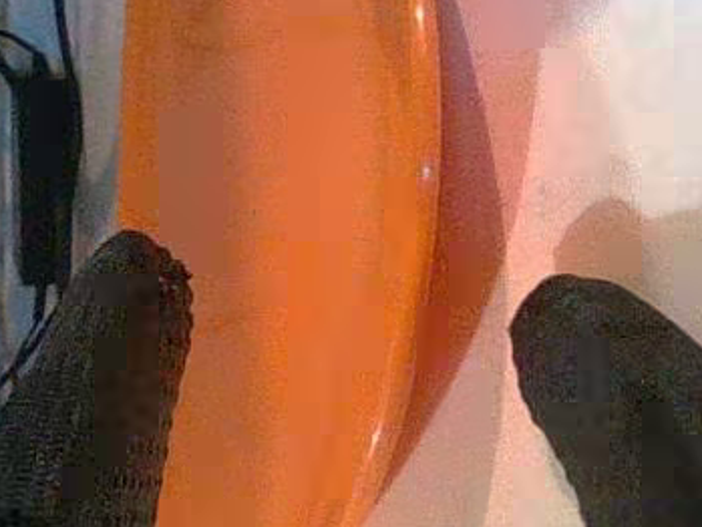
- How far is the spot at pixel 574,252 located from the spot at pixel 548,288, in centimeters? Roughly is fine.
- About 1 centimeter
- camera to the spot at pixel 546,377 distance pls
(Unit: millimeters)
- About 101 millimeters
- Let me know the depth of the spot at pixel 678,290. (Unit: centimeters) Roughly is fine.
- About 10 centimeters
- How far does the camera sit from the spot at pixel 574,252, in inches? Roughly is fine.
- About 4 inches
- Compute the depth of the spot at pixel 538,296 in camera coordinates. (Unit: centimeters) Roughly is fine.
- About 10 centimeters
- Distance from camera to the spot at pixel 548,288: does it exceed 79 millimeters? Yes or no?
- Yes
